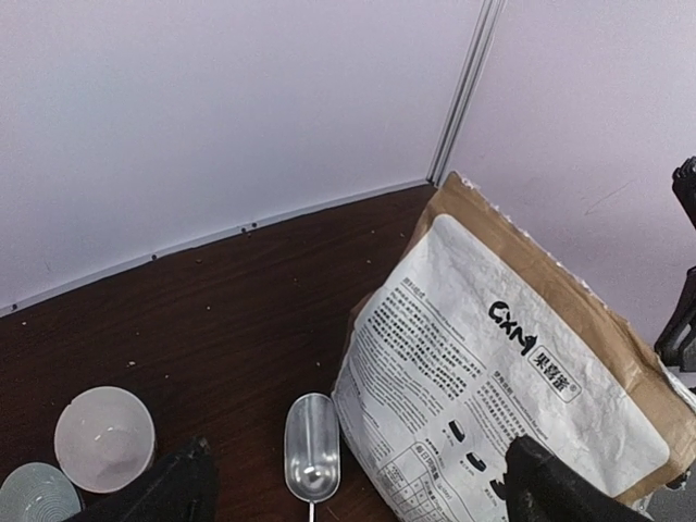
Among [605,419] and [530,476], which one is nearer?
[530,476]

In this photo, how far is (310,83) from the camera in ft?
1.809

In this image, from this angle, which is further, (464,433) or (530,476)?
(464,433)

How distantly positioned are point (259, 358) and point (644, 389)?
0.423 m

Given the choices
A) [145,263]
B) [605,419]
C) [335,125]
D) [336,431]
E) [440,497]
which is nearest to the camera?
[605,419]

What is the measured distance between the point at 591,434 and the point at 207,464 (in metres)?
0.209

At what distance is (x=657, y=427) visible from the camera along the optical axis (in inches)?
5.96

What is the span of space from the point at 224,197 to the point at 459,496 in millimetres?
560

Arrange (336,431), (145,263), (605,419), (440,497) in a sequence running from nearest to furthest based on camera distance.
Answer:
1. (605,419)
2. (440,497)
3. (336,431)
4. (145,263)

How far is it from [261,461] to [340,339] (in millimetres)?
205

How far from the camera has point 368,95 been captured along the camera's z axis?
63.9 cm

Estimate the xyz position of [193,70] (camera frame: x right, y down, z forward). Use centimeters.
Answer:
(-22.8, -28.0, 42.0)

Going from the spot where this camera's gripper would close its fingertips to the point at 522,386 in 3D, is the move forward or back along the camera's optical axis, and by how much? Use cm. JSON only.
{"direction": "forward", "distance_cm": 11.7}

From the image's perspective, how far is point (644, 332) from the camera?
1.975 feet

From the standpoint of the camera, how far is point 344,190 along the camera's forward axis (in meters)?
0.771

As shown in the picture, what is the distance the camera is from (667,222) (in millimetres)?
516

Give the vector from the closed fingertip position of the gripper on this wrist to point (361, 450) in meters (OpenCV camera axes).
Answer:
(0.003, 0.112, 0.219)

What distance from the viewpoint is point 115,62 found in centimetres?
34.3

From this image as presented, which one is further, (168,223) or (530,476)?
(168,223)

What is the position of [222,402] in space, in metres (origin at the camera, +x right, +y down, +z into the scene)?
(-0.164, 0.158, 0.404)

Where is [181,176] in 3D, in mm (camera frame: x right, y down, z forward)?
(-276, -149, 515)

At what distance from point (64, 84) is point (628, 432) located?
25.14 inches

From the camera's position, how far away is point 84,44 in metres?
0.300

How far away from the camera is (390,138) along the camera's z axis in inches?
29.73

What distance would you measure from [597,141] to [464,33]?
36.6cm

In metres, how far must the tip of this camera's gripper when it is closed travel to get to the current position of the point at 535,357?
0.157

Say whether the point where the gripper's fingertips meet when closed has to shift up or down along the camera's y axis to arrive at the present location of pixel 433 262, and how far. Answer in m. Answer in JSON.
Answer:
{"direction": "up", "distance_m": 0.060}
